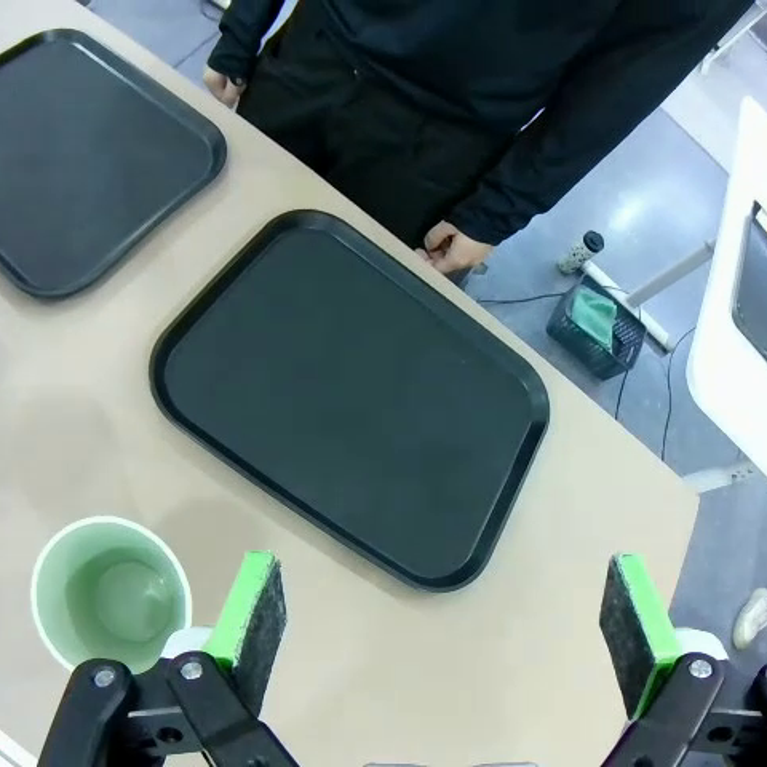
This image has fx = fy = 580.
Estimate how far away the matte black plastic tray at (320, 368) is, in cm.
53.7
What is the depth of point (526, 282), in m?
1.832
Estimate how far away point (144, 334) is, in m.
0.448
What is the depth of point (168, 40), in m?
1.603
